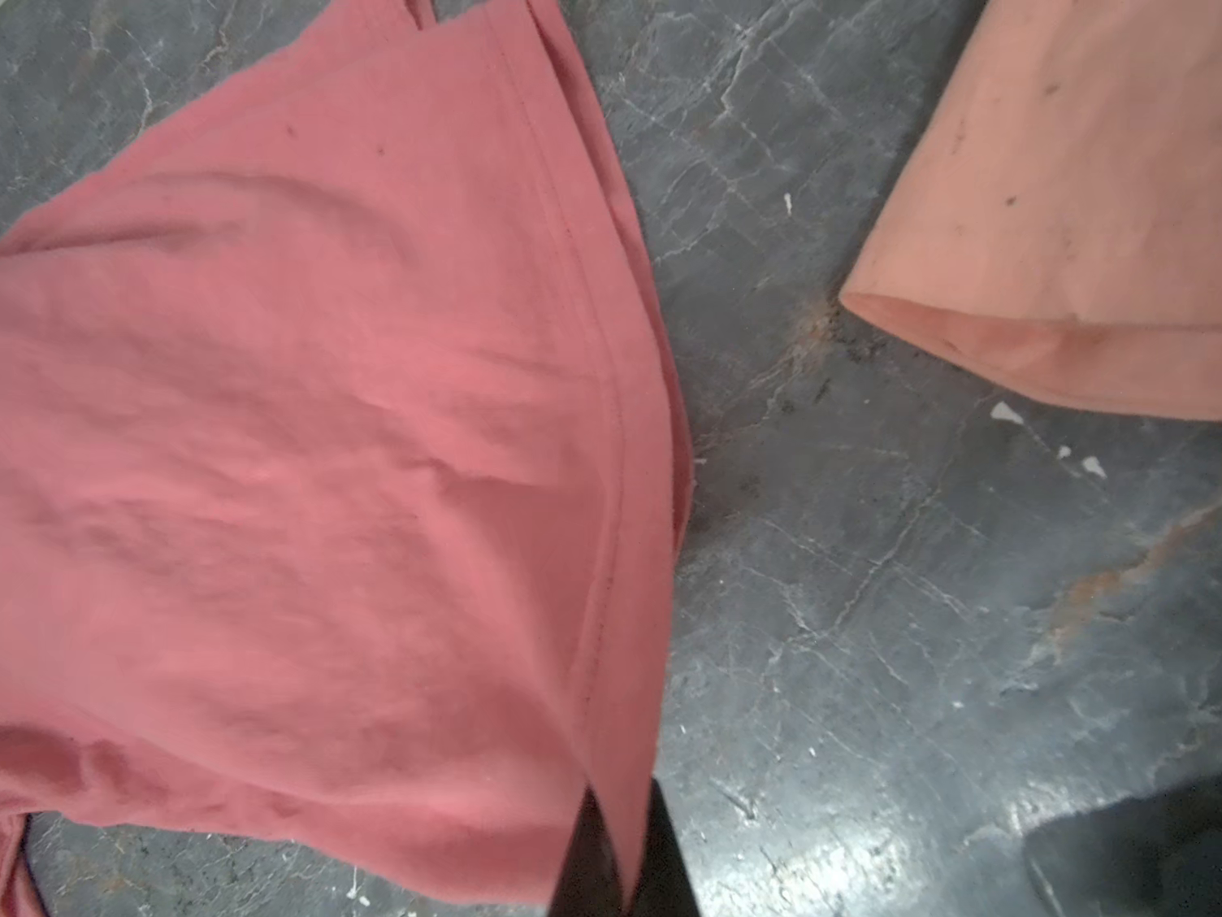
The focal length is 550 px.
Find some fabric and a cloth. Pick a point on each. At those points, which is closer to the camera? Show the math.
Fabric: at (285, 441), depth ≈ 20.1 cm
Cloth: at (1158, 235), depth ≈ 11.4 cm
Compare the depths: 11.4 < 20.1
Closer to the camera: cloth
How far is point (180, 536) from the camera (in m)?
0.211
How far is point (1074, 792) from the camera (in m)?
0.144
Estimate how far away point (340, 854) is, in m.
0.201
